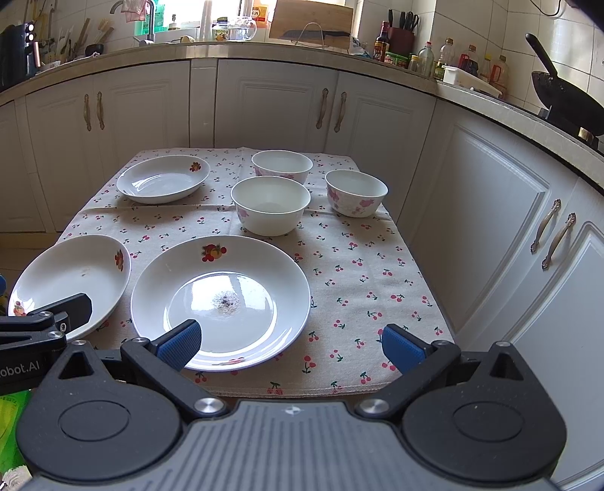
Prompt: Of the point at x=520, y=210 and the point at x=234, y=339, which lies nearer to the camera?
Response: the point at x=234, y=339

Prompt: what is distance of the point at x=274, y=239 to the camera
Response: 0.397 m

Prompt: Which is at less depth: the point at x=146, y=168 or the point at x=399, y=54?
Response: the point at x=146, y=168

Prompt: I need to know: is the point at x=496, y=67 over 2 m from the camera? (yes/no)
Response: no

Prompt: Say the depth of the point at x=300, y=81.
Response: 0.766 m

